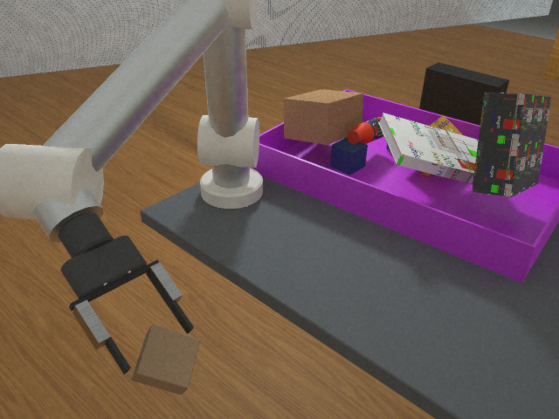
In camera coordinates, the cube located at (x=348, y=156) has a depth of 113.6 centimetres.
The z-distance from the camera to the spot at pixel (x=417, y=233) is 95.9 centimetres.
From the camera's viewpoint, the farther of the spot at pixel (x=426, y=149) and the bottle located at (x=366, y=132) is the bottle located at (x=366, y=132).
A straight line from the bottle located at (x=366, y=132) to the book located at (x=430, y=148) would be 18.5 centimetres long.
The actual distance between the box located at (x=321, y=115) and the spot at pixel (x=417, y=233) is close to 32.8 centimetres.
